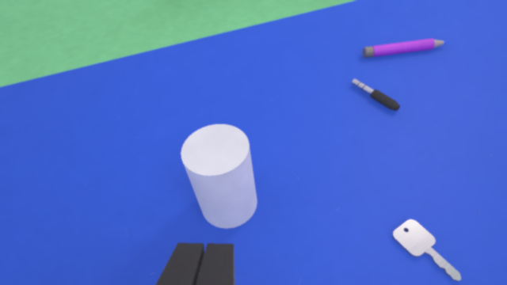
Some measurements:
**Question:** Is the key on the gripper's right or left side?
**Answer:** From what I can see, right.

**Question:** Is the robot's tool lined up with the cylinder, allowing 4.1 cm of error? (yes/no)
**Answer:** Yes

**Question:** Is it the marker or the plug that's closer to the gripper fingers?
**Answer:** Looks like the plug.

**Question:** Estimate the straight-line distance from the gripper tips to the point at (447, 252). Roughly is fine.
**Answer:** Distance is 22 cm.

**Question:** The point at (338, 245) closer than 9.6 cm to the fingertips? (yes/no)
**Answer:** No

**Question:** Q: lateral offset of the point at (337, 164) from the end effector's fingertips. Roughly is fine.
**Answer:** About 9 cm to the right, I think.

